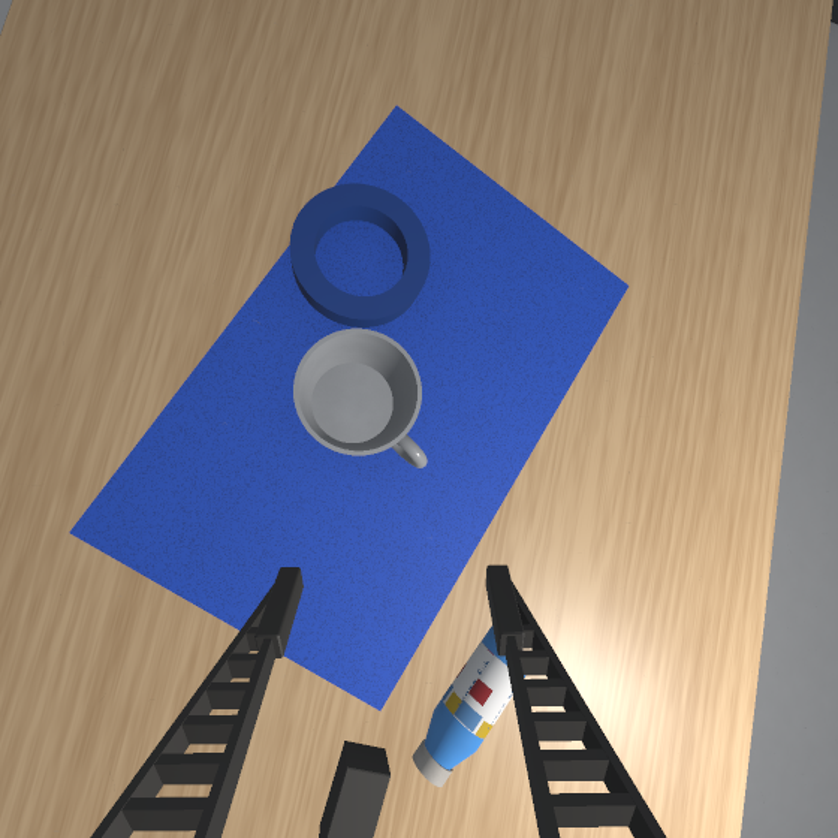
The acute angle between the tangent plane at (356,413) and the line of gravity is 90 deg.
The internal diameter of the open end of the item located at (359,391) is 82 mm.
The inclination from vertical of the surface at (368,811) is 90 deg.
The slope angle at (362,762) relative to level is 89 deg.
